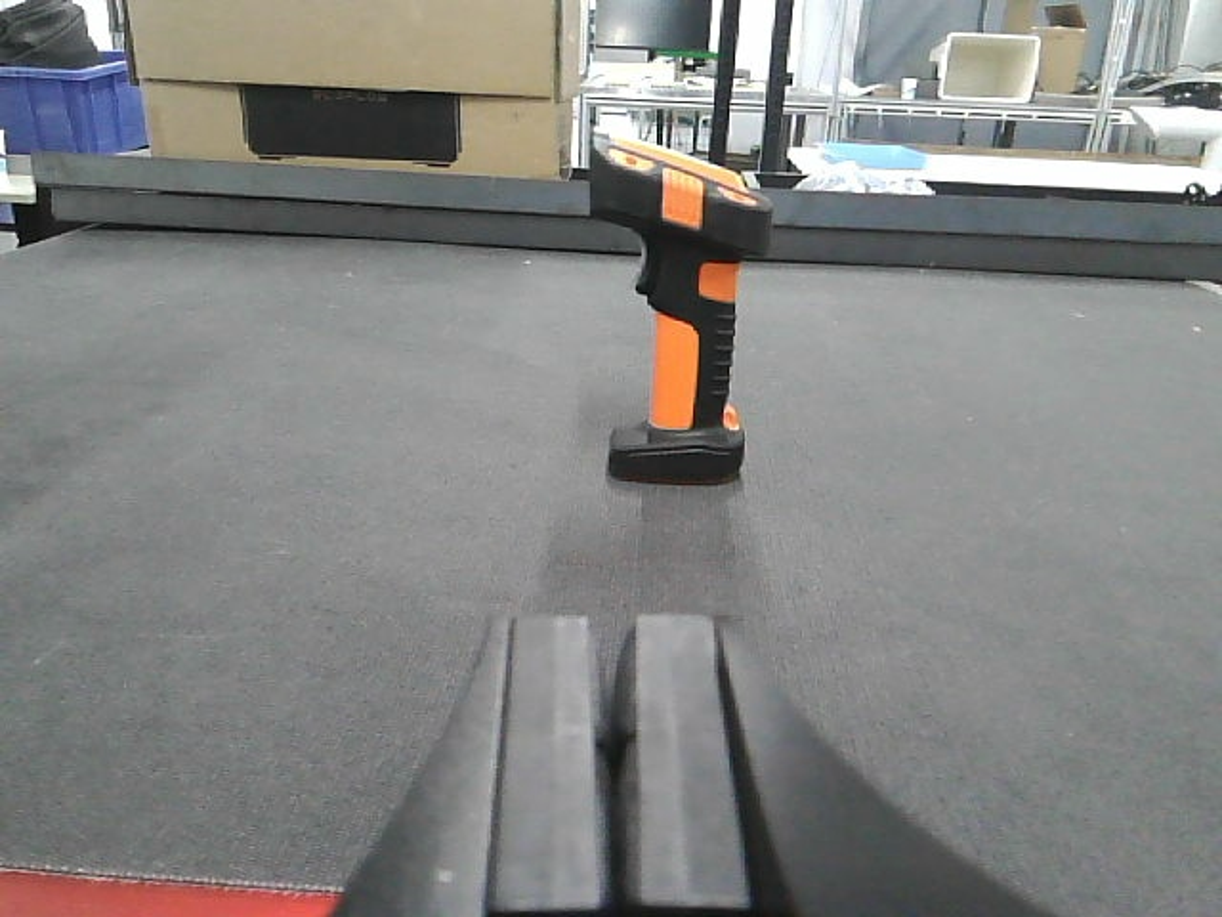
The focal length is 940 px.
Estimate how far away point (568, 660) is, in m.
0.099
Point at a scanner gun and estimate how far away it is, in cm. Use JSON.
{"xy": [676, 318], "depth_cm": 50.9}
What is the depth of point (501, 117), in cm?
109.0
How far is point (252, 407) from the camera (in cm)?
61.5
